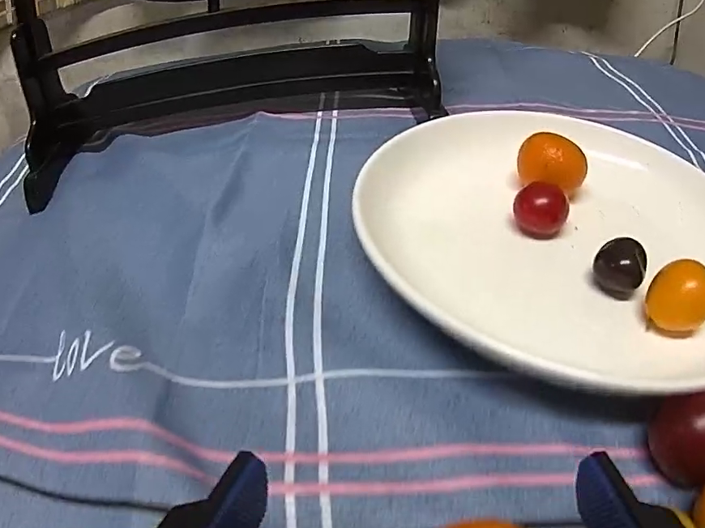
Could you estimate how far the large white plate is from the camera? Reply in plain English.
It's about 29.8 cm away.
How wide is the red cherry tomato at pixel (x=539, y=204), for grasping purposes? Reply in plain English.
Close to 3.1 cm.
